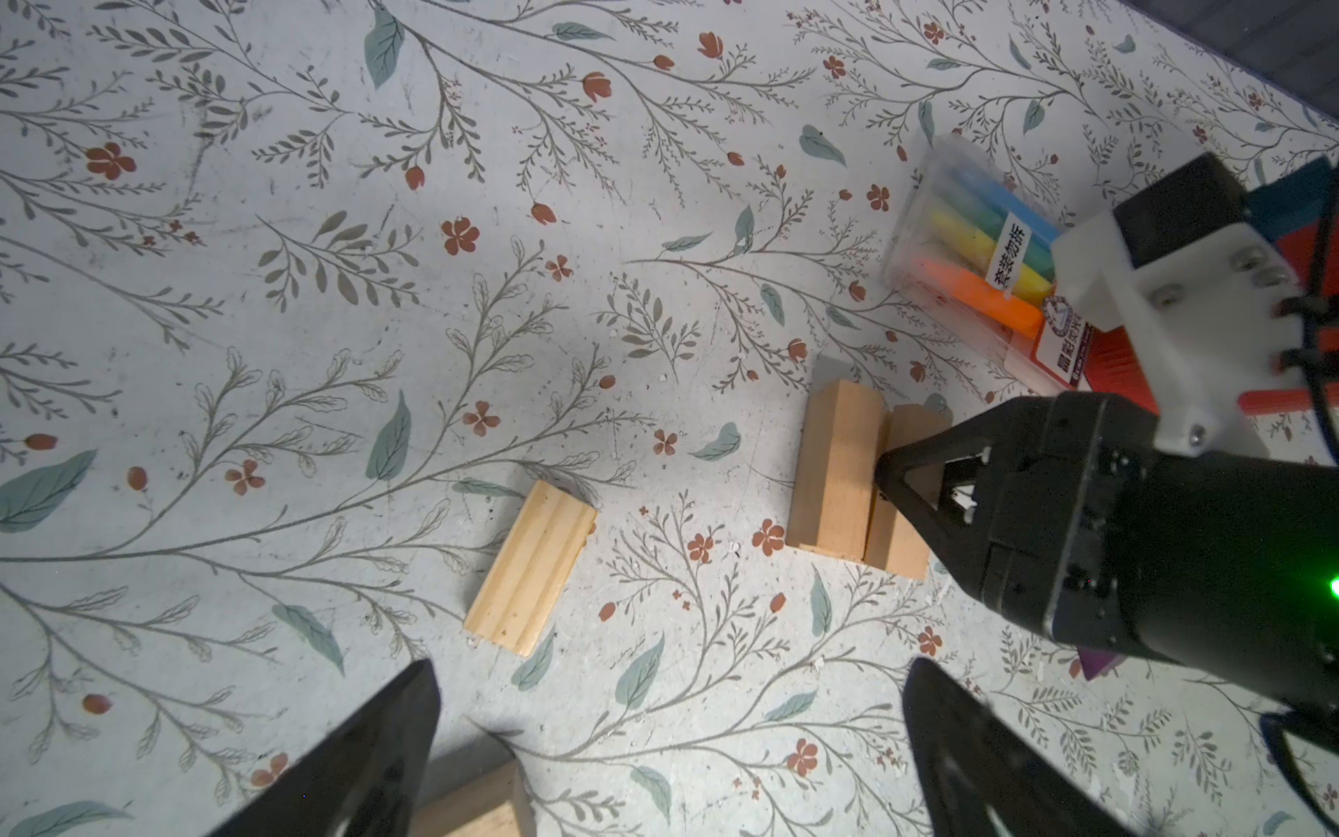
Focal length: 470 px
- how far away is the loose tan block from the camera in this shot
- 7.5 in
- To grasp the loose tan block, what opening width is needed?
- 1.1 in
